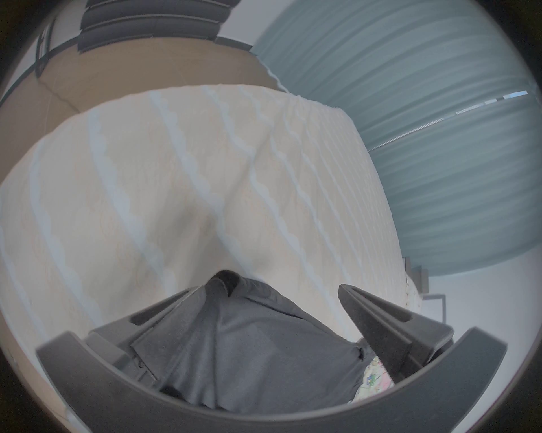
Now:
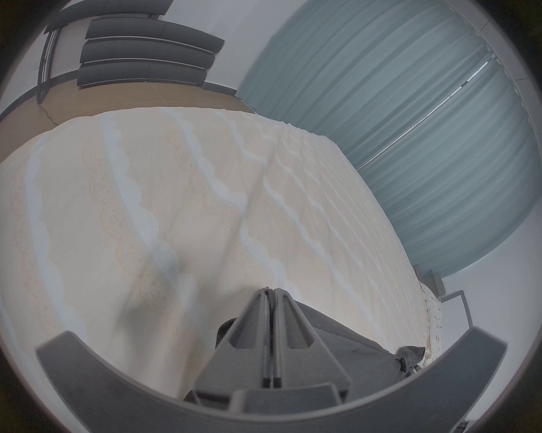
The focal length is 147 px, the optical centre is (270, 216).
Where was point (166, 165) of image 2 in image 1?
[151, 167]
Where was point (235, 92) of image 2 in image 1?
[251, 48]
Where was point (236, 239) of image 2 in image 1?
[213, 236]
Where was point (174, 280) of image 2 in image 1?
[160, 271]
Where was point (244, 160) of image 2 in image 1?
[231, 151]
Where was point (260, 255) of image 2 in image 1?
[233, 250]
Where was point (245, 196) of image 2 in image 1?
[226, 193]
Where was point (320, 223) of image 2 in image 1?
[304, 216]
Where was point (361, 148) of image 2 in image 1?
[378, 128]
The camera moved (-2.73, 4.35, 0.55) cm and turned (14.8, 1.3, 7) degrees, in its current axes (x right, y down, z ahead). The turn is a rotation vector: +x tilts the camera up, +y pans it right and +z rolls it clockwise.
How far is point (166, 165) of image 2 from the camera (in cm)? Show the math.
Same point in image 1: (151, 167)
Lens distortion: too large to triangulate
Depth ≈ 11.2 cm
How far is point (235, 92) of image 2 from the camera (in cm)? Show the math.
Same point in image 1: (251, 48)
Lens distortion: too large to triangulate
Depth ≈ 154.8 cm
